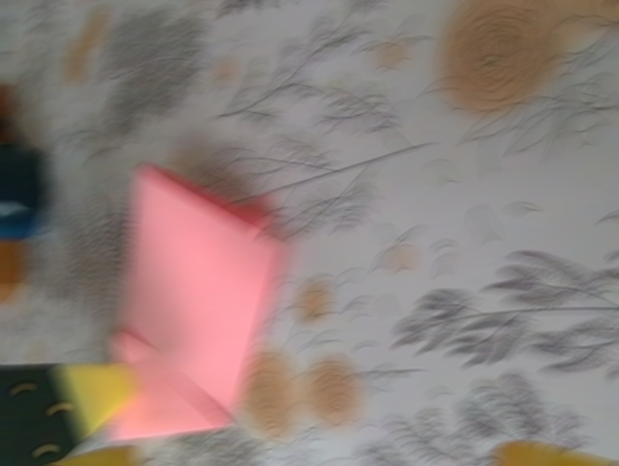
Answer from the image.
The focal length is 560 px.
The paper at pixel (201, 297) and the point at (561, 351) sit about 169 mm from each other.
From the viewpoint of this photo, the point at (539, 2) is 171 mm away.
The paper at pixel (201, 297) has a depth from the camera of 271 mm.
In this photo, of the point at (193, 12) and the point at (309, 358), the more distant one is the point at (193, 12).
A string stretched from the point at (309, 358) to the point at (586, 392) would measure 113 mm.
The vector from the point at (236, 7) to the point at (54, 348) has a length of 317 mm.
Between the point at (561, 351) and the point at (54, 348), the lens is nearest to the point at (561, 351).
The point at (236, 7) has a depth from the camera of 286 mm.
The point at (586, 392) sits 153 mm from the camera.
